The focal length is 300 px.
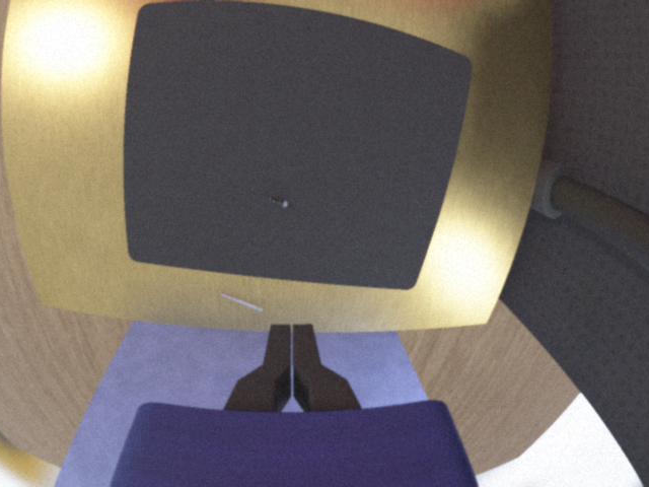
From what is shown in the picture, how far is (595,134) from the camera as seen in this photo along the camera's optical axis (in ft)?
1.094

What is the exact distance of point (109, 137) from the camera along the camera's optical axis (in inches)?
10.77

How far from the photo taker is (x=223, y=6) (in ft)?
0.772

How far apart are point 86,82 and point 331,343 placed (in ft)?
2.762

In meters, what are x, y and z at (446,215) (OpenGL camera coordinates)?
(0.169, 0.038, -0.385)

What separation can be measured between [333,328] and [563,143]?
1.785ft

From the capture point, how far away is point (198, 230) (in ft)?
1.116

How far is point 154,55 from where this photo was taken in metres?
0.244

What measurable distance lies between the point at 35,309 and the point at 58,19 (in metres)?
1.847

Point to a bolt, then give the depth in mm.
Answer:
(279, 201), 334 mm

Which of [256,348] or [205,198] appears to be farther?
[256,348]

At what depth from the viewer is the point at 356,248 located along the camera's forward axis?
38.2cm

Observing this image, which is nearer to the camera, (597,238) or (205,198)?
(205,198)

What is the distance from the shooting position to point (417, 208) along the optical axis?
371 mm

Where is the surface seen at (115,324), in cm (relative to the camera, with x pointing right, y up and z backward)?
(-110.9, -43.8, -125.8)

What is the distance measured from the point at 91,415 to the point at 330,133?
76.1 cm

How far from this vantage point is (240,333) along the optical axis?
0.829m

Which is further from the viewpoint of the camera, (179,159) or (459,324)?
(459,324)
